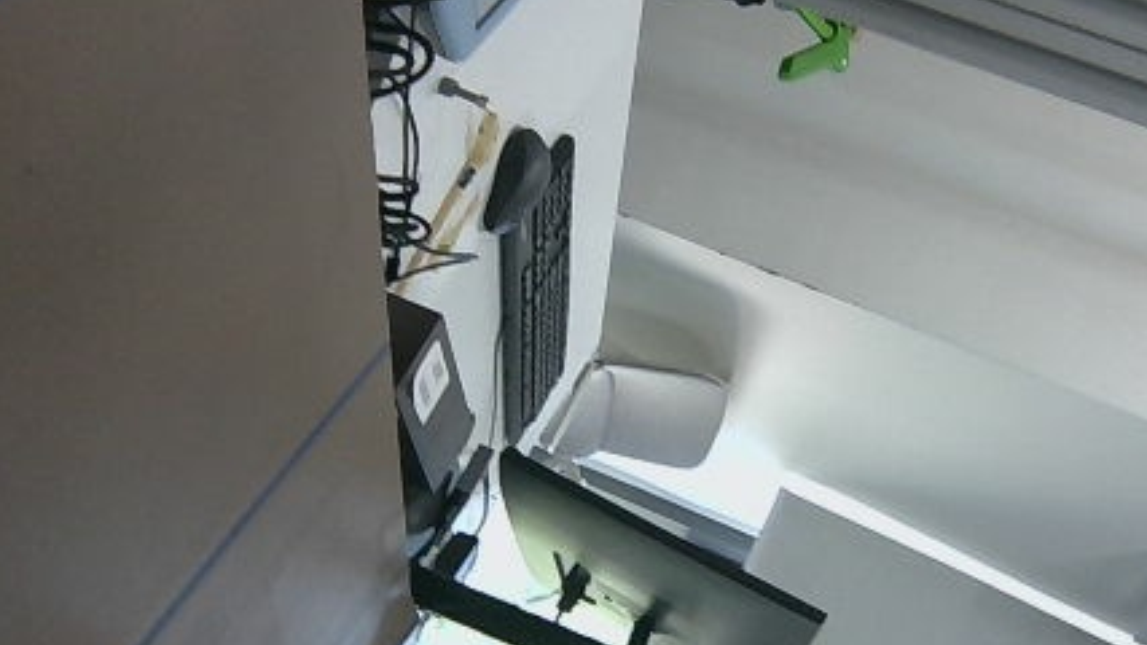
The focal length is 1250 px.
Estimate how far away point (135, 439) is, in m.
0.59
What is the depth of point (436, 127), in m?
1.02
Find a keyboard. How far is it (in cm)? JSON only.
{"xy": [538, 245], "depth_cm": 134.1}
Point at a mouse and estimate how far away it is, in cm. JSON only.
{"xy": [527, 165], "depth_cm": 118.7}
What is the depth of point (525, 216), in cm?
125.0
